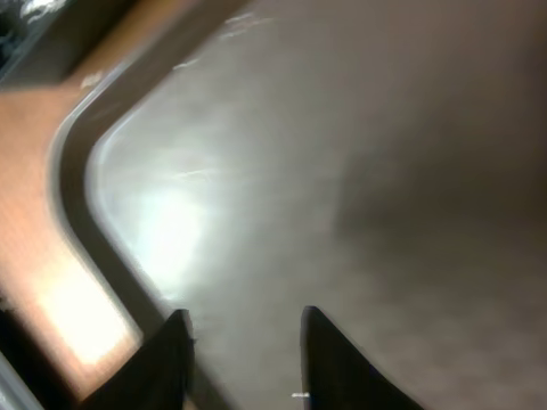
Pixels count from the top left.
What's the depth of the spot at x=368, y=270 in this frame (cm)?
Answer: 16.7 cm
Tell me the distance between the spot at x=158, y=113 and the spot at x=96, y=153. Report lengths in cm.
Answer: 3.9 cm
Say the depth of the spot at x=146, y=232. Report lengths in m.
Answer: 0.180 m
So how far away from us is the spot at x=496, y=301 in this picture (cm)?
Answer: 16.2 cm
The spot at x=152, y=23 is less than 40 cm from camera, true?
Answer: yes
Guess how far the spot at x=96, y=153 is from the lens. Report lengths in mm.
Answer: 174 mm
